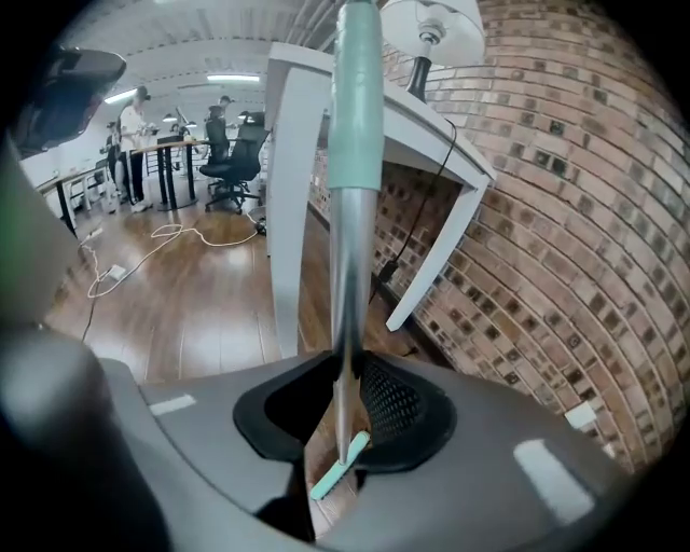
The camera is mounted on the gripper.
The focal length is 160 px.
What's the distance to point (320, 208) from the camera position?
around 1.615 m
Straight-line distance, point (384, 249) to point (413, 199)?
around 0.308 m
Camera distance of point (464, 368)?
around 0.514 m
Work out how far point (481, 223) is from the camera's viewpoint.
around 0.440 m
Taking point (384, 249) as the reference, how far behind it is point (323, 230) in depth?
around 0.638 m
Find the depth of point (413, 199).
around 0.670 m
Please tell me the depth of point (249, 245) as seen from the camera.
around 1.067 m
